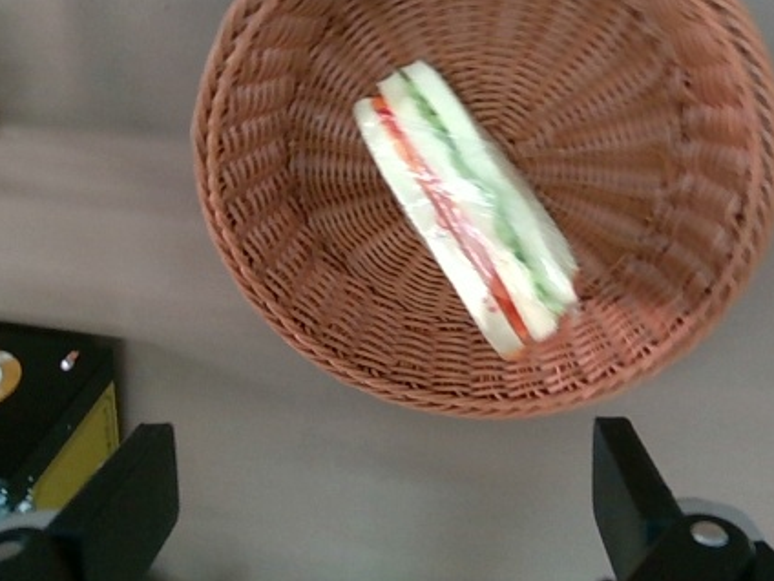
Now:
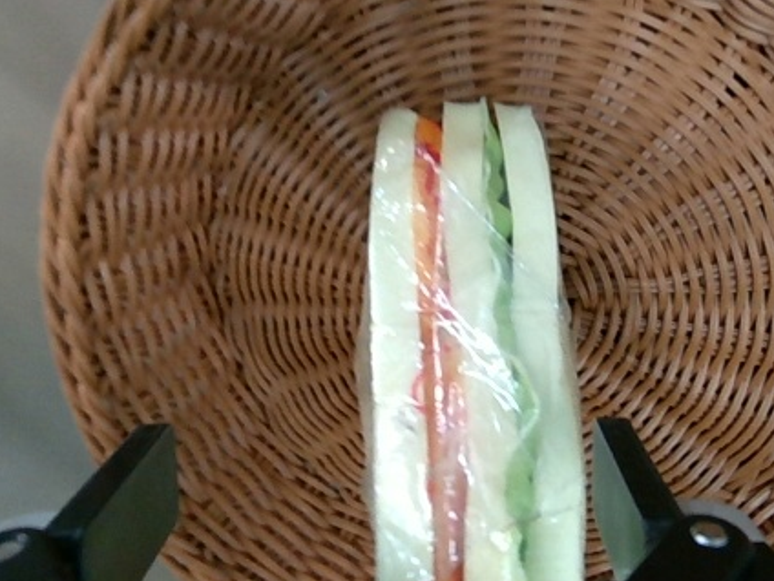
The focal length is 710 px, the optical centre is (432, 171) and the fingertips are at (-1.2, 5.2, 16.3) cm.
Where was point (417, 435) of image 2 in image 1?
[449, 238]
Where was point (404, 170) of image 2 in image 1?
[376, 128]
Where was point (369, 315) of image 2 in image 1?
[396, 198]
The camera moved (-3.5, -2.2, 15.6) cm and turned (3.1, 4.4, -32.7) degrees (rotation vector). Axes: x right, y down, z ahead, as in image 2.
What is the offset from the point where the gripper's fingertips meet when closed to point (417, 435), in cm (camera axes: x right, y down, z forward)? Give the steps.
Match in image 1: (449, 238)
Lens distortion: small
With the camera's turn undone = (449, 238) rotated by (-3.1, -4.4, 32.7) degrees = (347, 259)
Parallax in y = 259 - 435 = -176 px
Pixels from centre = 259 - 171 = 88 px
Depth = (focal length * move down - pixels from centre * move ahead) / parallax = (710 * (-2.2) - 88 * 15.6) / (-176) = (-1562 - 1372.8) / (-176) = -2934.8 / (-176) = 16.7 cm
Right of the camera = (x - centre x) * depth / focal length = (417 - 432) * 16.7 / 710 = -0.4 cm
Down from the camera = (y - centre y) * depth / focal length = (435 - 171) * 16.7 / 710 = 6.2 cm
From the fingertips = (right, down, depth) - fingertips = (-0.4, 6.2, 16.7) - (-1.2, 5.2, 16.3) = (0.8, 1.0, 0.4) cm
If I closed now, would that point be between the fingertips? yes
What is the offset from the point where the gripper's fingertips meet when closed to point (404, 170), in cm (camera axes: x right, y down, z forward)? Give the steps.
Match in image 1: (376, 128)
Lens distortion: small
With the camera's turn undone = (376, 128) rotated by (-3.1, -4.4, 32.7) degrees = (346, 126)
Parallax in x = 346 - 404 = -58 px
Pixels from centre = 346 - 432 = -86 px
Depth = (focal length * move right - pixels from centre * move ahead) / parallax = (710 * (-3.5) - (-86) * 15.6) / (-58) = (-2485 - (-1341.6)) / (-58) = -1143.4 / (-58) = 19.7 cm
Right of the camera = (x - centre x) * depth / focal length = (404 - 432) * 19.7 / 710 = -0.8 cm
Down from the camera = (y - centre y) * depth / focal length = (170 - 171) * 19.7 / 710 = 0.0 cm
From the fingertips = (right, down, depth) - fingertips = (-0.8, 0.0, 19.7) - (-1.2, 5.2, 16.3) = (0.4, -5.2, 3.4) cm
If I closed now, would that point be between the fingertips? no
